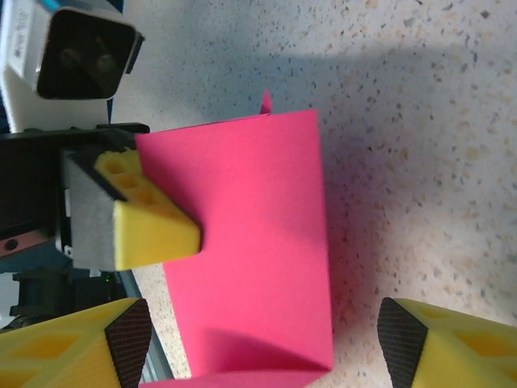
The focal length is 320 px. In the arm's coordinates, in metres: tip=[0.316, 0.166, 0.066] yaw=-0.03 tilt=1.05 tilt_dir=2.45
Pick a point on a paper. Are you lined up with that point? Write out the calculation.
Paper: at (250, 298)
Where the gripper would land if lowered vertically: (385, 290)
Gap right in the image ≈ -0.041 m
Gap up in the image ≈ -0.005 m
Image right, in the arm's axes = (cos(yaw), sin(yaw)) = (cos(-0.03), sin(-0.03)) = (1.000, -0.030)
Image up, in the arm's axes = (-sin(yaw), cos(yaw)) = (0.030, 1.000)
Move = gap right · image right + gap up · image up = -0.041 · (1.000, -0.030) + (-0.005) · (0.030, 1.000) = (-0.041, -0.004) m
Target = tip + move = (0.316, 0.166) + (-0.041, -0.004) = (0.275, 0.162) m
Distance to move = √((-0.041)² + (-0.004)²) = 0.041 m
Lined up (within 0.02 m)? 0.041 ≥ 0.02, so no
